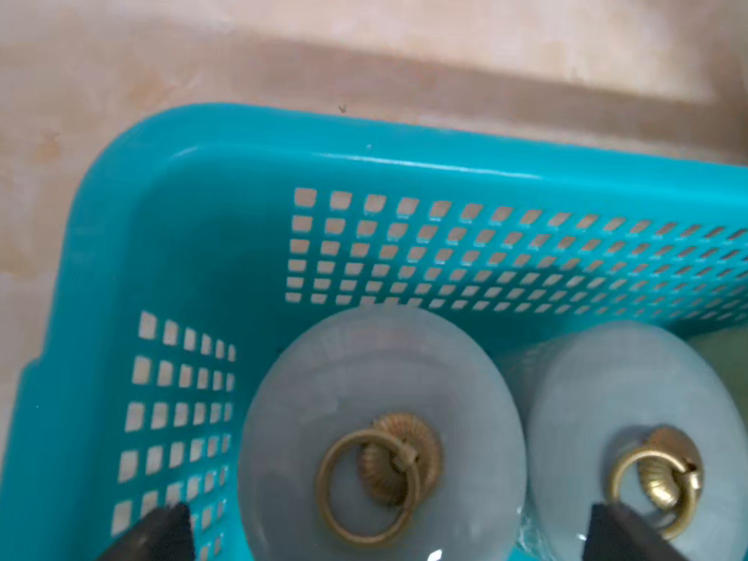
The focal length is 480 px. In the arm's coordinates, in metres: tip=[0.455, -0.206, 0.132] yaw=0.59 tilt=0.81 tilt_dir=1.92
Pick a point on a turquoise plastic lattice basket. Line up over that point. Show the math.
Turquoise plastic lattice basket: at (248, 220)
Spot straight below the gripper: (364, 512)
Error right in the picture ≈ -0.033 m
Error up in the picture ≈ 0.076 m
Picture right, in the arm's axes = (cos(yaw), sin(yaw)) = (cos(0.59), sin(0.59)) = (0.831, 0.556)
Picture up, in the arm's axes = (-sin(yaw), cos(yaw)) = (-0.556, 0.831)
Move = error right × picture right + error up × picture up = -0.033 × (0.831, 0.556) + 0.076 × (-0.556, 0.831) = (-0.070, 0.045) m
Goal = tip + move = (0.455, -0.206) + (-0.070, 0.045) = (0.385, -0.161) m
Distance to move = √((-0.070)² + 0.045²) = 0.083 m
Lined up to begin with (within 0.02 m)? 0.083 ≥ 0.02, so no
